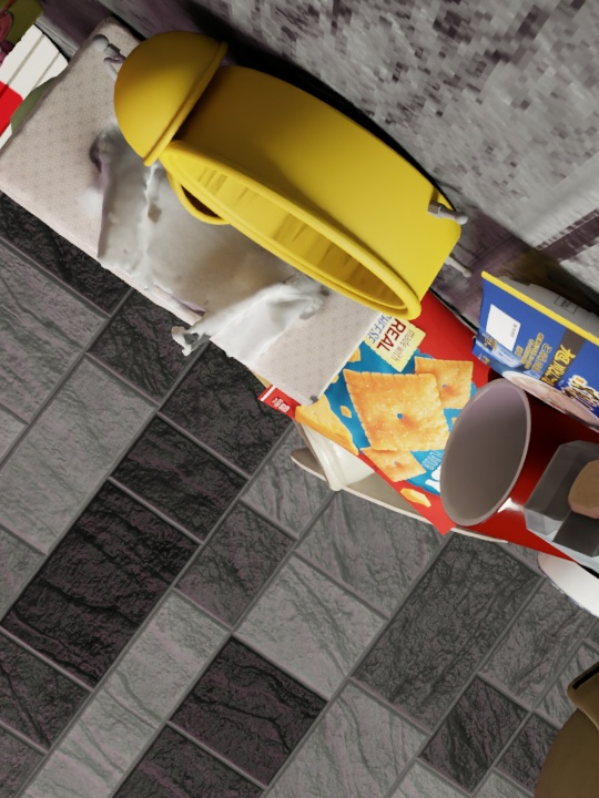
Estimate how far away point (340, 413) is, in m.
0.561
